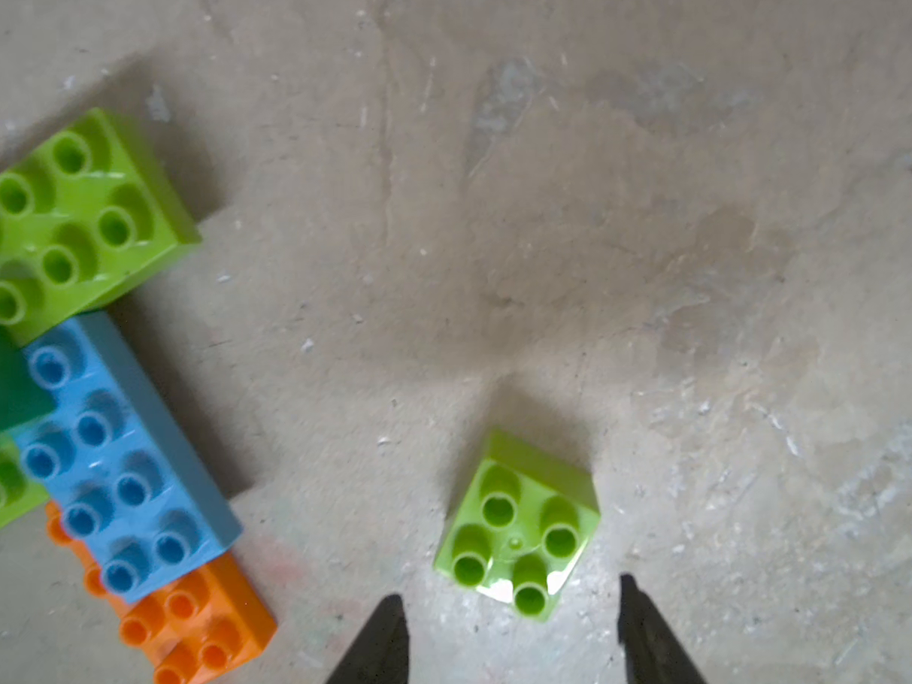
(1) How much space is there between your fingertips and the lime brick located at [525, 519]?
[A] 2.8 centimetres
[B] 1.5 centimetres
Solution: A
